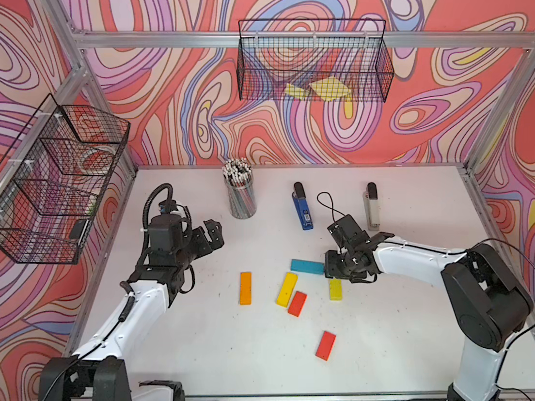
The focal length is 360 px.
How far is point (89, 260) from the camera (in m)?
1.01
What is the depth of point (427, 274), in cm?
58.3
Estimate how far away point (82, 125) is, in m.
0.98
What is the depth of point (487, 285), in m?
0.56
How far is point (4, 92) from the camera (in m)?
0.71
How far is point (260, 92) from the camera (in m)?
1.06
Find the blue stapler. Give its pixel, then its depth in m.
(299, 194), 1.091 m
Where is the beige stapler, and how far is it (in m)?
(372, 205), 1.078 m
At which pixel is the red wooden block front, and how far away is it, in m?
(323, 351), 0.838 m
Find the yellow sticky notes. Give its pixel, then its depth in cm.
(331, 89), 92.9 cm
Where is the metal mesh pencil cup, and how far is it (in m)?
(238, 173), 0.956 m
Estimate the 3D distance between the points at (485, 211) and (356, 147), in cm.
46.7
